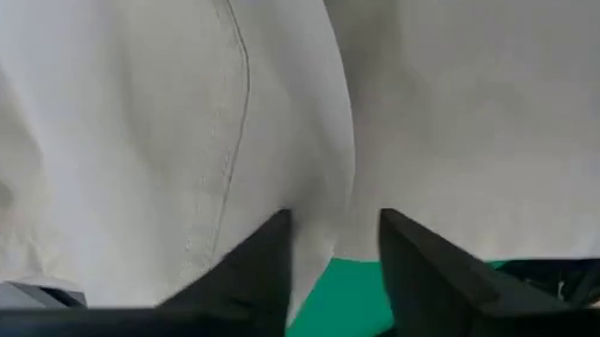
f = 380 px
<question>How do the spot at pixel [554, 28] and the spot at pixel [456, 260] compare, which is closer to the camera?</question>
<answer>spot at pixel [456, 260]</answer>
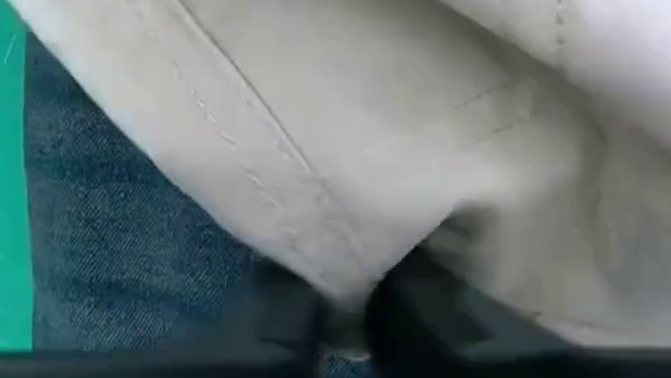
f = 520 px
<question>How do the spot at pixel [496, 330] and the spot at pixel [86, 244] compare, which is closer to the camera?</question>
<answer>spot at pixel [496, 330]</answer>
